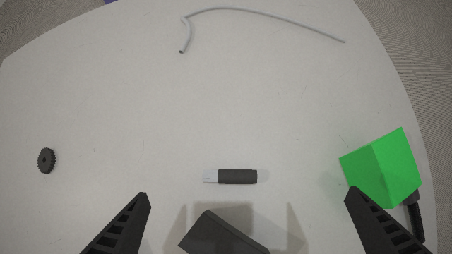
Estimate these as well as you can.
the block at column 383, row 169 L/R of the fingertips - right
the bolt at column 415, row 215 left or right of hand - right
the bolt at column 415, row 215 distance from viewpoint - 15.5cm
